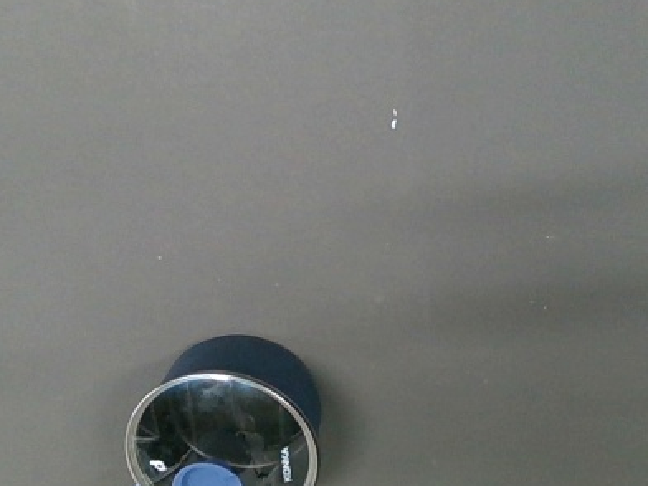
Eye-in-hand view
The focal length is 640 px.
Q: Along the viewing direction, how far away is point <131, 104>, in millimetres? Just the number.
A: 539
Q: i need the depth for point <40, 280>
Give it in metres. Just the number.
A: 0.59
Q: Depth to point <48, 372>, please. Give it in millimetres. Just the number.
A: 624
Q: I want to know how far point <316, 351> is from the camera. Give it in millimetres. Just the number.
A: 596
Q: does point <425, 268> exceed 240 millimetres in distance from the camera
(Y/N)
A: Y
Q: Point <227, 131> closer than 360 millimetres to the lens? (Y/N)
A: N
